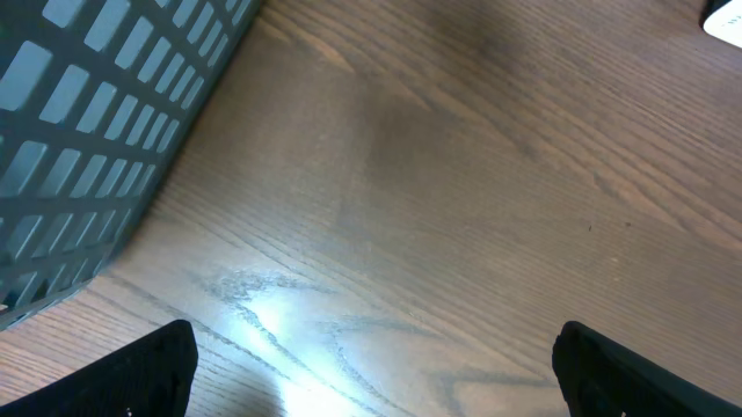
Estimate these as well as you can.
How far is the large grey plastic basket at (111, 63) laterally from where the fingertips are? From here, 12.3 cm to the left.
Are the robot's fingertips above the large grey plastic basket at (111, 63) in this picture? No.
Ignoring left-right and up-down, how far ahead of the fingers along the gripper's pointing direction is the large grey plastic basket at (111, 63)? About 11.8 cm along the axis.
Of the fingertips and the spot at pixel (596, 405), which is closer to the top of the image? The fingertips are nearer the top of the image than the spot at pixel (596, 405).
